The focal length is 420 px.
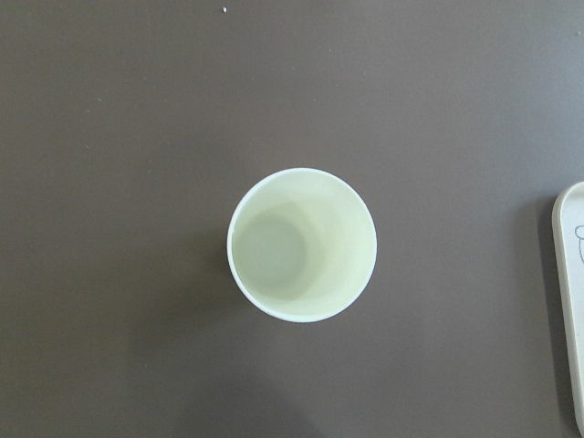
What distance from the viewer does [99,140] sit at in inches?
10.47

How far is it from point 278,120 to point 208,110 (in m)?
0.049

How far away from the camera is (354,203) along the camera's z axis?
0.226 metres

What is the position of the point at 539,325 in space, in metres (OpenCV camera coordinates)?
(0.194, 0.081, 0.332)

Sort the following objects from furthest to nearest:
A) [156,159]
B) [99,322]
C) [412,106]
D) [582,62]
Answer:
[582,62], [412,106], [156,159], [99,322]

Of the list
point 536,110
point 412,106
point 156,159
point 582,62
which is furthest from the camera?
point 582,62

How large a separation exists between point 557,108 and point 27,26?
41.1 cm

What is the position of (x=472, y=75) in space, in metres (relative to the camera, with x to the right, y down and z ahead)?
(0.148, -0.120, 0.349)

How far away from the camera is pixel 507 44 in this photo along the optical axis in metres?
0.364

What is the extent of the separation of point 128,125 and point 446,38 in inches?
10.19

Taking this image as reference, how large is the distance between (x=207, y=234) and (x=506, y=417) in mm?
257

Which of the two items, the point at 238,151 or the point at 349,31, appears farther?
the point at 349,31

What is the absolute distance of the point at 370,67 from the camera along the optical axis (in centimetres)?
32.4

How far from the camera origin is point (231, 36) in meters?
0.298

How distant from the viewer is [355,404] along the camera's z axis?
0.285 metres

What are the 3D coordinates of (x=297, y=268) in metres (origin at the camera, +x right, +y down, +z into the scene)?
(0.003, 0.032, 0.284)

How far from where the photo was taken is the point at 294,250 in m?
0.285

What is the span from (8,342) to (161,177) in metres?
0.128

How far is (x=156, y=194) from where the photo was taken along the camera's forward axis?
270 millimetres

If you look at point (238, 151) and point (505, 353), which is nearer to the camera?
point (238, 151)

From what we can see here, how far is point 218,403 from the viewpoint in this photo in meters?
0.263

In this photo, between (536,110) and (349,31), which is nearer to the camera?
(349,31)

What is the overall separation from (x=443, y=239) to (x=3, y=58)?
31.8 centimetres
